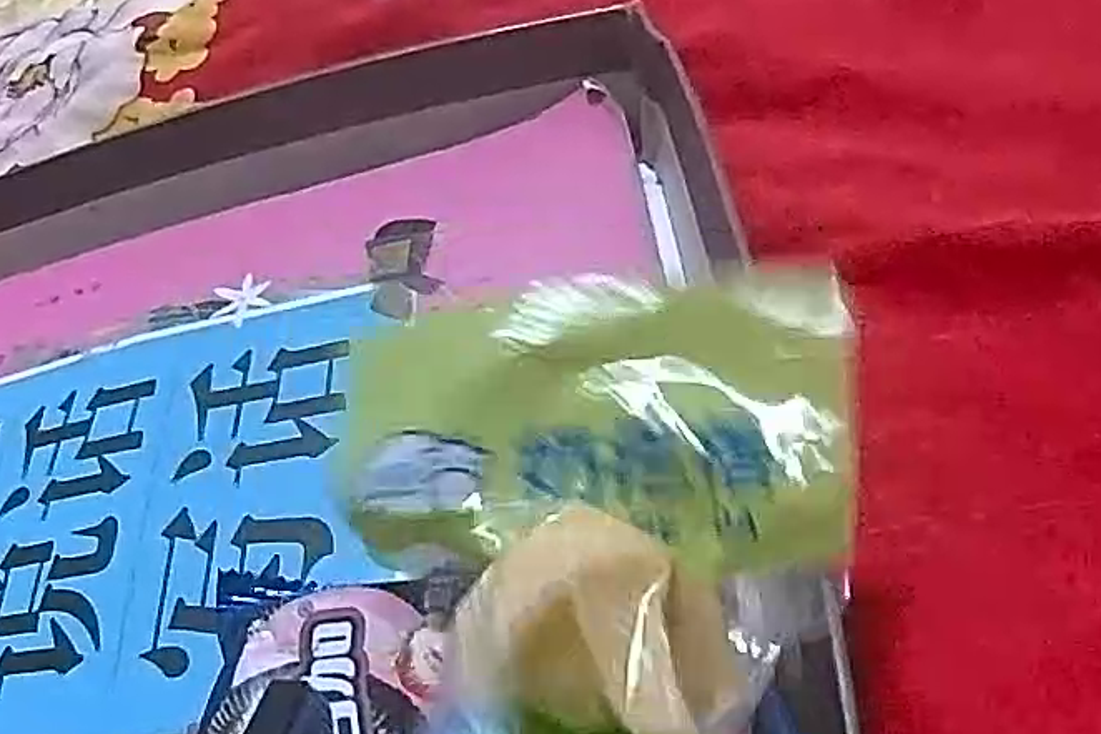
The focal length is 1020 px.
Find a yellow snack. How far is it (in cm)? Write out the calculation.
Position in the image: (584, 623)
Edge pixels: (485, 569), (733, 698)
Span in pixels = √((733 - 485)² + (698 - 569)²) = 280 px
Actual span ≈ 3.1 cm
Depth = focal length · actual span / span in pixels = 1020 · 3.1 / 280 = 11.3 cm
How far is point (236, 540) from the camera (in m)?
0.197
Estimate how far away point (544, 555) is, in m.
0.109
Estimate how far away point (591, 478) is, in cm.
12.3
